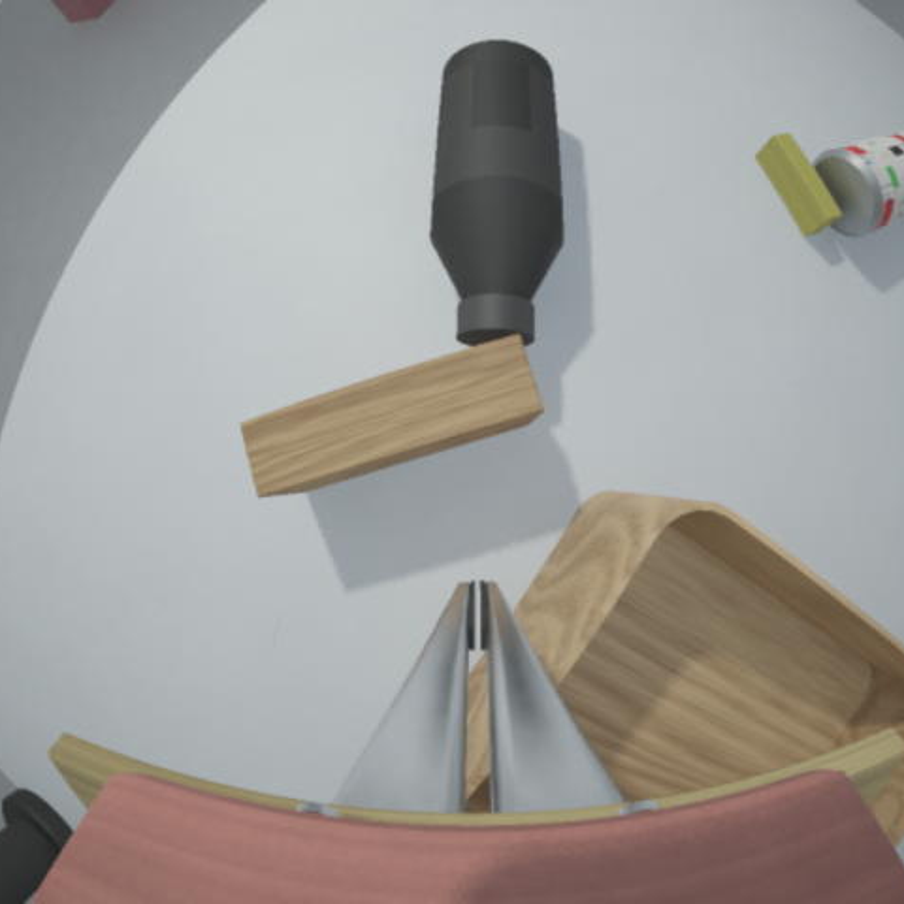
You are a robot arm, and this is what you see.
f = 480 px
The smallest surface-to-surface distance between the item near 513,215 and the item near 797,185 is 13 cm.
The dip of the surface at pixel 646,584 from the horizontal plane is 0 degrees.
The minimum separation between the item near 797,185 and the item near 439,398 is 19 cm.
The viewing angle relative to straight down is 3 degrees.
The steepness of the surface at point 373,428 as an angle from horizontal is 0 degrees.
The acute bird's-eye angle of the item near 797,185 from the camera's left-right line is 66 degrees.
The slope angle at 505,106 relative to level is 4 degrees.
